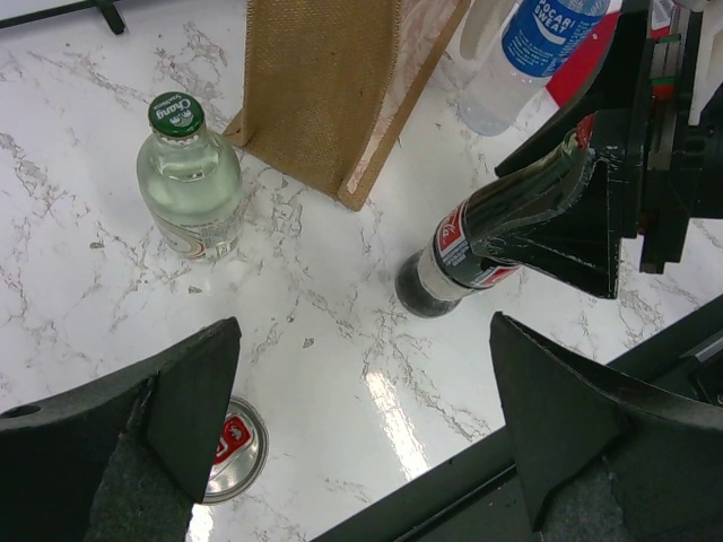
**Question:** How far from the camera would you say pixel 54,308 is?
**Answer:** 13.2in

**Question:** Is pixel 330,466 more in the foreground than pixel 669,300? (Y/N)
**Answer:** Y

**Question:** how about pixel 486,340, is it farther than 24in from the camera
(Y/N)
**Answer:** N

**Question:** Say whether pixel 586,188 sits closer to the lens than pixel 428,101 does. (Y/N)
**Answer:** Y

